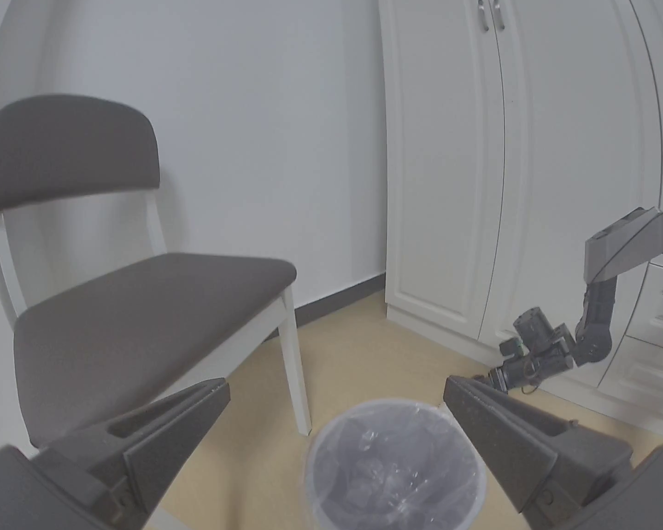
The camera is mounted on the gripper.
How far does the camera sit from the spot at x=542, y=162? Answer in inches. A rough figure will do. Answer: roughly 17 in
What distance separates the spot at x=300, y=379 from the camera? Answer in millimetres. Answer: roughly 459 mm
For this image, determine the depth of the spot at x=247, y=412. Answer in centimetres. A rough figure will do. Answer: roughly 57 cm
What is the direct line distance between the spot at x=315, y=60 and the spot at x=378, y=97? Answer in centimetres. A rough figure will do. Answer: roughly 37 cm
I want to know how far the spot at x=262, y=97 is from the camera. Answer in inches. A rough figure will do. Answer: roughly 26 in
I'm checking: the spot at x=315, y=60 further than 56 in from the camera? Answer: no
